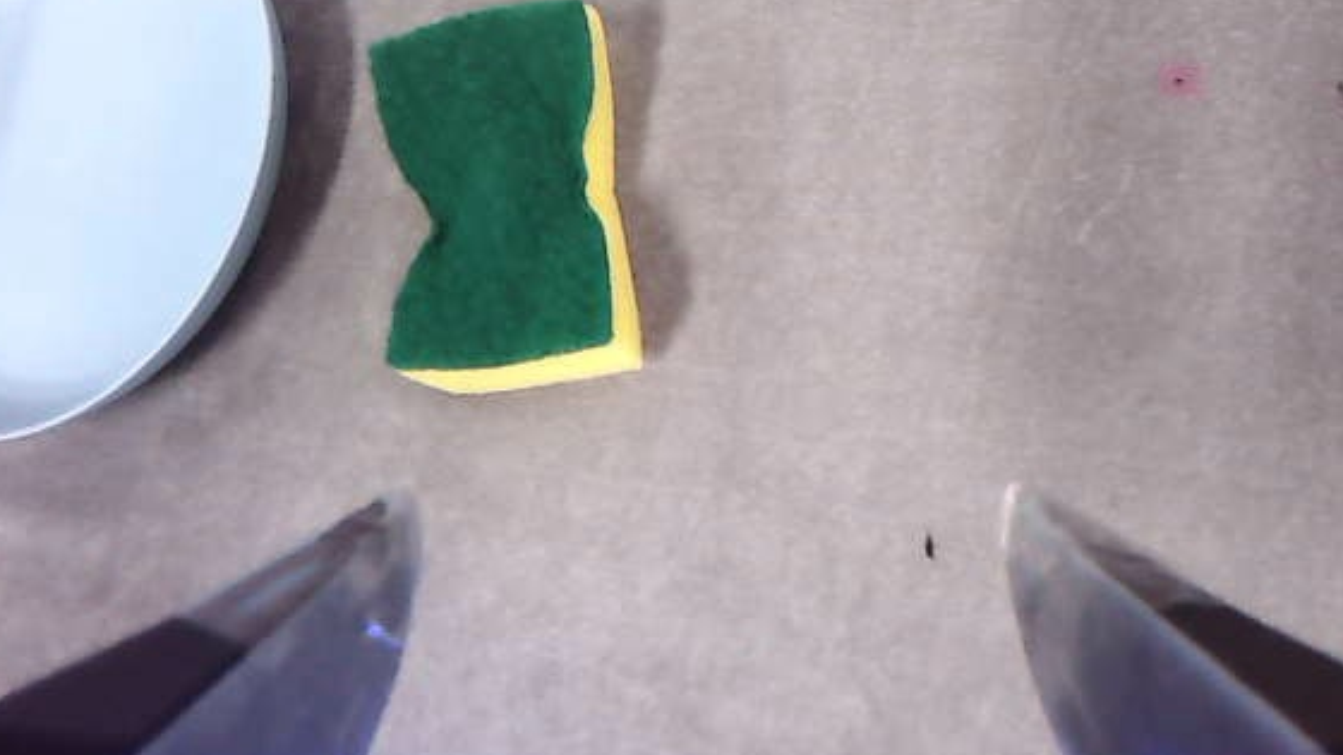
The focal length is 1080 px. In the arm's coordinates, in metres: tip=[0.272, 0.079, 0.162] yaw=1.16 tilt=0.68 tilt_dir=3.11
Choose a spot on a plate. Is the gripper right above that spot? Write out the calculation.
Plate: pixel (109, 46)
Spot straight below the gripper: (884, 555)
Error right in the image ≈ -0.262 m
Error up in the image ≈ 0.173 m
Image right, in the arm's axes = (cos(yaw), sin(yaw)) = (cos(1.16), sin(1.16)) = (0.399, 0.917)
Image up, in the arm's axes = (-sin(yaw), cos(yaw)) = (-0.917, 0.399)
Move = error right × image right + error up × image up = -0.262 × (0.399, 0.917) + 0.173 × (-0.917, 0.399) = (-0.263, -0.171) m
Target = tip + move = (0.272, 0.079) + (-0.263, -0.171) = (0.009, -0.092) m
Distance to move = √((-0.263)² + (-0.171)²) = 0.314 m
Lined up (within 0.02 m)? 0.314 ≥ 0.02, so no
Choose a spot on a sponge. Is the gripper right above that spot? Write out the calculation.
Sponge: pixel (514, 298)
Spot straight below the gripper: (884, 555)
Error right in the image ≈ -0.089 m
Error up in the image ≈ 0.064 m
Image right, in the arm's axes = (cos(yaw), sin(yaw)) = (cos(1.16), sin(1.16)) = (0.399, 0.917)
Image up, in the arm's axes = (-sin(yaw), cos(yaw)) = (-0.917, 0.399)
Move = error right × image right + error up × image up = -0.089 × (0.399, 0.917) + 0.064 × (-0.917, 0.399) = (-0.094, -0.056) m
Target = tip + move = (0.272, 0.079) + (-0.094, -0.056) = (0.178, 0.023) m
Distance to move = √((-0.094)² + (-0.056)²) = 0.109 m
Lined up (within 0.02 m)? 0.109 ≥ 0.02, so no
